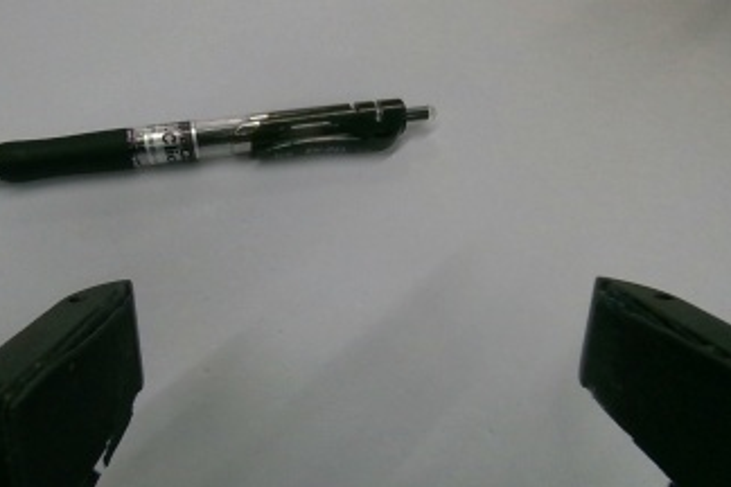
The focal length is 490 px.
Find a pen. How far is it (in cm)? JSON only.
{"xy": [359, 127], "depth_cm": 15.5}
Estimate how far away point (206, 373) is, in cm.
12.6
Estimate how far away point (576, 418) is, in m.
0.125
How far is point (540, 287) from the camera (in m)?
0.141
